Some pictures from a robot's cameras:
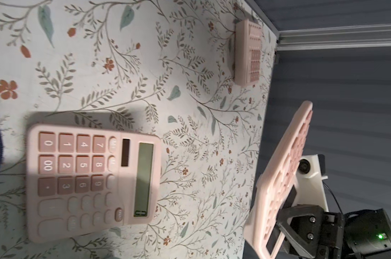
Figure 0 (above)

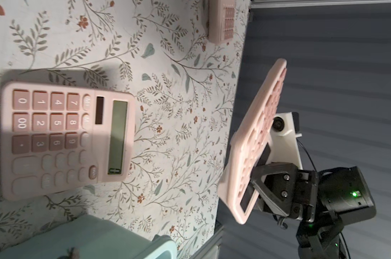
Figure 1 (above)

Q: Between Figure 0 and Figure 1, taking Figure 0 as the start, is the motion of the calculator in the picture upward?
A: yes
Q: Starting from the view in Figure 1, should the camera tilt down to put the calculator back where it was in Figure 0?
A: no
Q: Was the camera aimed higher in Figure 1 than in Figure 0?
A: no
